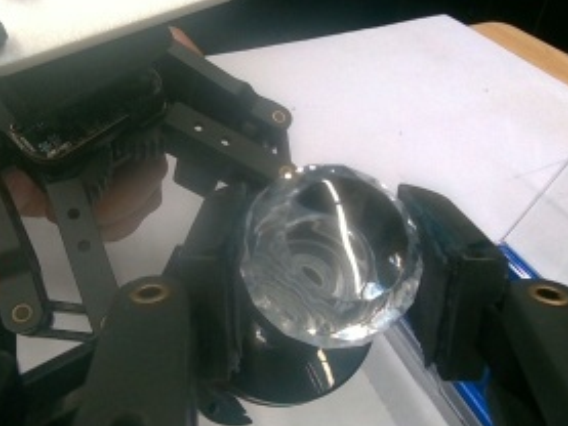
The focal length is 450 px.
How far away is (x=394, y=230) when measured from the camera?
0.088 metres

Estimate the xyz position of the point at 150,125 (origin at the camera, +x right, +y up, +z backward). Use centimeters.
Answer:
(-4.4, 2.9, -14.7)

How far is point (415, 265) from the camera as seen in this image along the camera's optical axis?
0.280 feet

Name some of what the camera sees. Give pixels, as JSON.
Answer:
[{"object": "clear faceted knob", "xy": [329, 257]}]

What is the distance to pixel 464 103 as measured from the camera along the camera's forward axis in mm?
404

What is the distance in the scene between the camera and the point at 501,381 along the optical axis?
0.070 m

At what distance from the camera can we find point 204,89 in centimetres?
15.6

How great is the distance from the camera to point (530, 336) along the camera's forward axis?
0.061 metres

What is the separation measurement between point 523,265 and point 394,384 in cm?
10.2

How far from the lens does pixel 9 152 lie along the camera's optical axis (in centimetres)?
13.6

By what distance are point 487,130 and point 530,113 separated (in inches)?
2.18

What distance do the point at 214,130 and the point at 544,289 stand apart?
0.111 m

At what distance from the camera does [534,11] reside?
4.205ft

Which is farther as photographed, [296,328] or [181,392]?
[296,328]

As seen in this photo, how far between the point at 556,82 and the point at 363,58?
0.191 m

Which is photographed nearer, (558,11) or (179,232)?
(179,232)

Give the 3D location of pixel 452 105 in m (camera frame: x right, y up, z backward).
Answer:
(0.153, 0.098, -0.402)

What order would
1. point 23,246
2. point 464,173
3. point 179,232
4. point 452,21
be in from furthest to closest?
point 452,21, point 464,173, point 179,232, point 23,246
